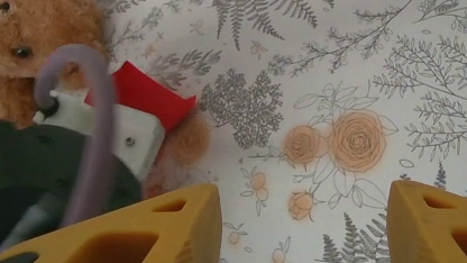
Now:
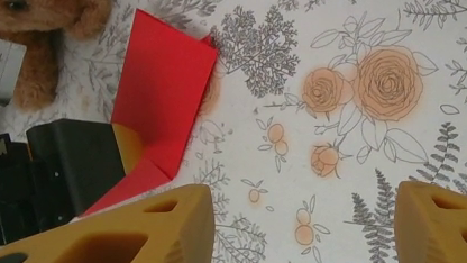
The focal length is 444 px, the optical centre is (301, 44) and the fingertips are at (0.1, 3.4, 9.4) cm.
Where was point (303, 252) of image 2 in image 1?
out of view
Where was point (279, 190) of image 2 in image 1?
[258, 233]
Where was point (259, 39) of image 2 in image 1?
[249, 98]
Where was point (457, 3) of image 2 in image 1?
[415, 78]
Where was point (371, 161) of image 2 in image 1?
[340, 206]
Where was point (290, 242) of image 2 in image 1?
out of view
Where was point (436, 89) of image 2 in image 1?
[396, 146]
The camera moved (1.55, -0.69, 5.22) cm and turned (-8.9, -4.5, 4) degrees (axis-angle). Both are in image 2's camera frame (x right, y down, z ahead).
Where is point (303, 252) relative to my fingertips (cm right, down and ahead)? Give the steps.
In image 1: out of view, so can't triangulate
Depth ≈ 25.0 cm
Right of the camera = (x − centre x) × depth / focal length = (303 − 301) × 25.0 / 444 = 0.1 cm
Down from the camera = (y − centre y) × depth / focal length = (252 − 44) × 25.0 / 444 = 11.7 cm
From the fingertips = (right, down, depth) − fingertips = (0.1, 11.7, 25.0) − (0.1, 3.4, 9.4) = (0.0, 8.3, 15.6) cm
Between the fingers? no
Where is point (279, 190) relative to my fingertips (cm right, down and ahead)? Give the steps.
In image 1: (258, 233)
Lens distortion: small
Corrected for the turn = (258, 233) rotated by (8.9, 4.5, -4) degrees = (305, 157)
Disparity in y = 157 − 190 = -33 px
Pixels from centre = 157 − 44 = 113 px
Depth = (focal length × move down − pixels from centre × move ahead) / disparity = (444 × (-0.69) − 113 × 5.22) / (-33) = (-306.36 − 589.86) / (-33) = -896.22 / (-33) = 27.2 cm
Right of the camera = (x − centre x) × depth / focal length = (279 − 301) × 27.2 / 444 = -1.3 cm
Down from the camera = (y − centre y) × depth / focal length = (190 − 44) × 27.2 / 444 = 8.9 cm
From the fingertips = (right, down, depth) − fingertips = (-1.3, 8.9, 27.2) − (0.1, 3.4, 9.4) = (-1.4, 5.5, 17.8) cm
Between the fingers? no
